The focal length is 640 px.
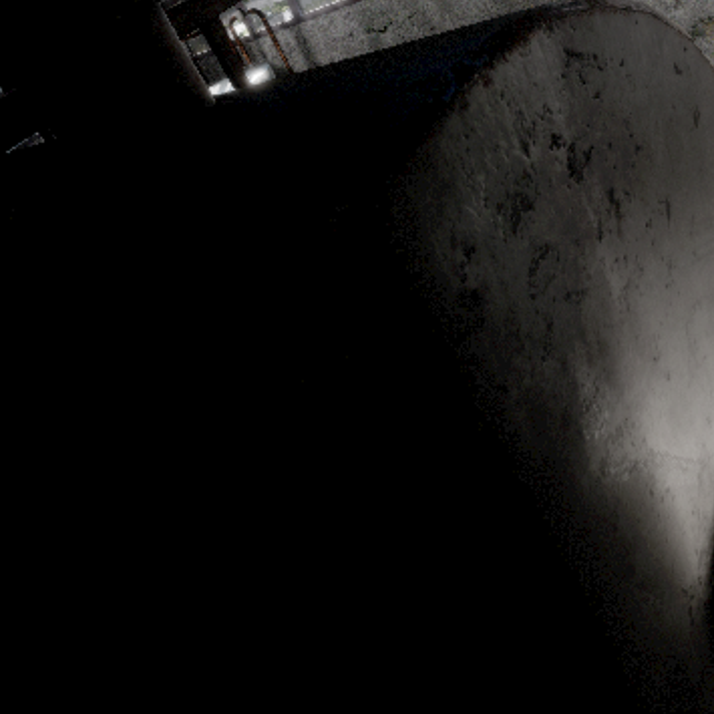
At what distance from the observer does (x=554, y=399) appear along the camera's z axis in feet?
5.90

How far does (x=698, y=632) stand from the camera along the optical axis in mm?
2856

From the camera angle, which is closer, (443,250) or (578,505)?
(443,250)

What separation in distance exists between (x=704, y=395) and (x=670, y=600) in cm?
76

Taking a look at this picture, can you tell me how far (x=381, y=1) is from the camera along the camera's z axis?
352 inches

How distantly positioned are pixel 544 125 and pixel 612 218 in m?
0.47

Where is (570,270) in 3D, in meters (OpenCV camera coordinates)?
(0.58, -0.25, 1.78)

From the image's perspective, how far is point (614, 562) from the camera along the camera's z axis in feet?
7.20

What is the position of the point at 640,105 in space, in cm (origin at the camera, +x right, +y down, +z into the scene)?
(89, -80, 198)

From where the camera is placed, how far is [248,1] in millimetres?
48545

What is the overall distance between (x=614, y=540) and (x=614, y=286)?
790 millimetres

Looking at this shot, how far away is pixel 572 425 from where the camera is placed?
1.89 meters

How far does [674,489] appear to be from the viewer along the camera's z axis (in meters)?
2.52

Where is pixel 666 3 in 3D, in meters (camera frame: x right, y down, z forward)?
(3.51, -4.05, 6.99)

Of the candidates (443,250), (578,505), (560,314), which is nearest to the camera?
(443,250)

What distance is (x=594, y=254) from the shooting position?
73.7 inches

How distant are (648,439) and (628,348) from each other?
1.21ft

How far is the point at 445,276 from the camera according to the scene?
1.39 meters

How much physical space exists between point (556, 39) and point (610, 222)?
580mm

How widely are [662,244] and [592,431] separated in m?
0.73

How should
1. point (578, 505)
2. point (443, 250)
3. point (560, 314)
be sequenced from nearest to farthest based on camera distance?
1. point (443, 250)
2. point (560, 314)
3. point (578, 505)

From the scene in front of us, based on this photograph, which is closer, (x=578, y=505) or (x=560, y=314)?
(x=560, y=314)
